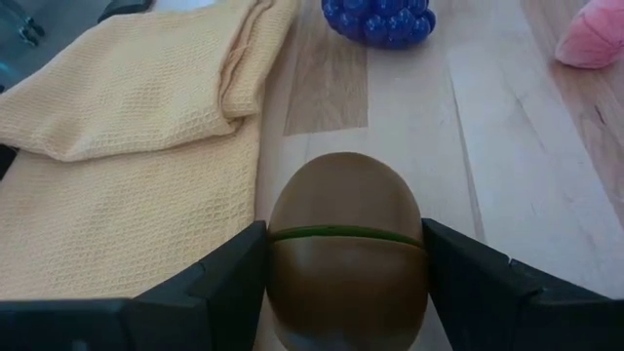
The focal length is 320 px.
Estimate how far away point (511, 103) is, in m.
0.147
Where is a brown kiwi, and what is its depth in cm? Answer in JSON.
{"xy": [347, 248], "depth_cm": 8.3}
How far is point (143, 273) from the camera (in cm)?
13.9
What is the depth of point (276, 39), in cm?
18.5
